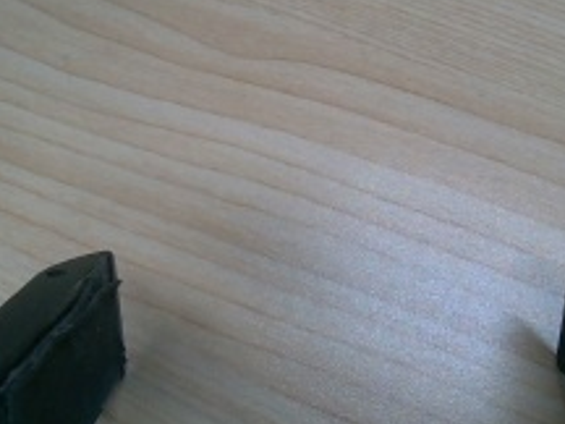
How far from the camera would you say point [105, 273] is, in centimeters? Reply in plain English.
Along the camera's viewing axis, point [105, 273] is 9 cm out.
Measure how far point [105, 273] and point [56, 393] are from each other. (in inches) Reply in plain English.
The Euclidean distance from point [105, 273] to point [56, 393] measures 1 in.
